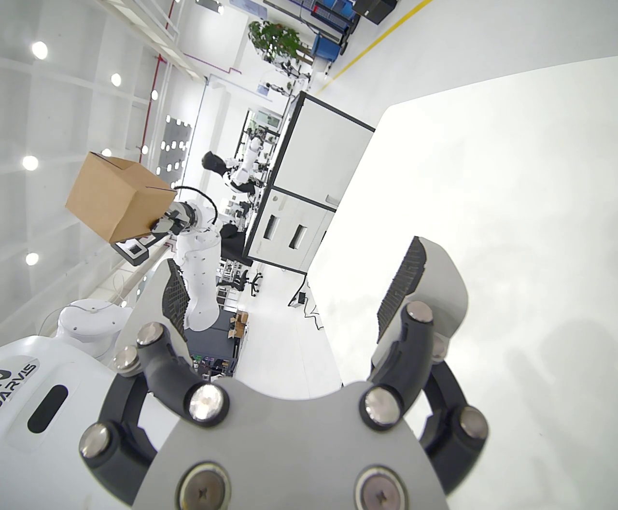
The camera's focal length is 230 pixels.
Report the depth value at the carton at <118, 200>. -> About 11 inches
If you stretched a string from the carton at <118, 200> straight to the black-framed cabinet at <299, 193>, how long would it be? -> About 32 inches
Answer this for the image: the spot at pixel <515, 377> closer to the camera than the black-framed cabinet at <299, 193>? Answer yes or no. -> Yes
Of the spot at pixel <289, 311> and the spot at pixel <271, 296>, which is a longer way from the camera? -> The spot at pixel <271, 296>
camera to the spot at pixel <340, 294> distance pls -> About 23 inches
